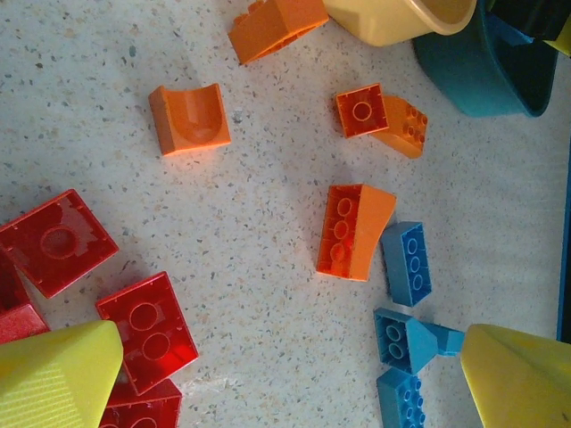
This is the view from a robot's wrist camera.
| tool-frame up/down offset to the red lego at (159, 347) (mm; count down as positive) | 56 |
| jaw tips to the red lego at (159, 347) forward along the tool axis (mm) | 47 |
| TCP to the tall orange wedge-shaped plastic brick at (359, 209) along tool axis (mm) | 138 |
